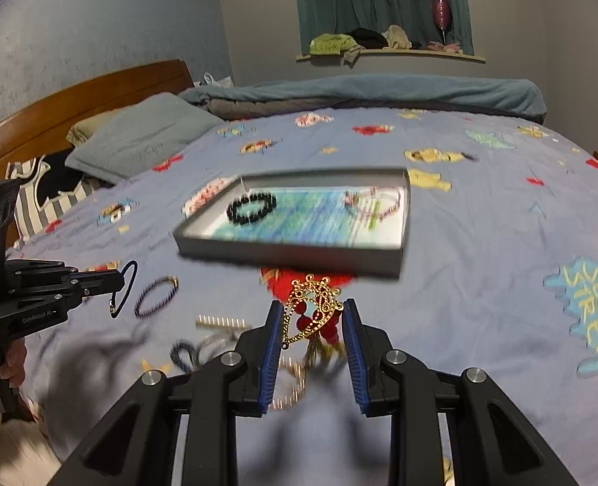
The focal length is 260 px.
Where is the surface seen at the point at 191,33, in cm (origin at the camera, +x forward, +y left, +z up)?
(149.8, 89.5, 168.9)

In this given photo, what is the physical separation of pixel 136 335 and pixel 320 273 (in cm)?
21.1

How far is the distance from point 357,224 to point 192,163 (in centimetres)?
59.5

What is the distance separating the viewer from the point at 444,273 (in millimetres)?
225

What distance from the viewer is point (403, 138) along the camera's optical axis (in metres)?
0.595

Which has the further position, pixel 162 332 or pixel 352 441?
pixel 162 332

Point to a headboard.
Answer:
(77, 96)

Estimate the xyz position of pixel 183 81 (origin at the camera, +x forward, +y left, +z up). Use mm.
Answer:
(1480, 823, 1134)

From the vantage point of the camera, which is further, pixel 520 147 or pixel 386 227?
pixel 520 147

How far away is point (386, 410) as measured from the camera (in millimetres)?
59

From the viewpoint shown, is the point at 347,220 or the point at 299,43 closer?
the point at 347,220

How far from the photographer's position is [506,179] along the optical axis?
1.139ft

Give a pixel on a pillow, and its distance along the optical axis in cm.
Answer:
(141, 134), 85.8 cm

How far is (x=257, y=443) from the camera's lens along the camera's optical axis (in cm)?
13.4

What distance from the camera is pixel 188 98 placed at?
4.110 feet

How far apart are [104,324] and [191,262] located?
147 millimetres

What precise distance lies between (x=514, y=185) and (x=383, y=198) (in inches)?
9.61

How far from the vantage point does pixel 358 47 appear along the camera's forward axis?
1.689 m

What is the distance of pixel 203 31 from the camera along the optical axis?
1.610 m
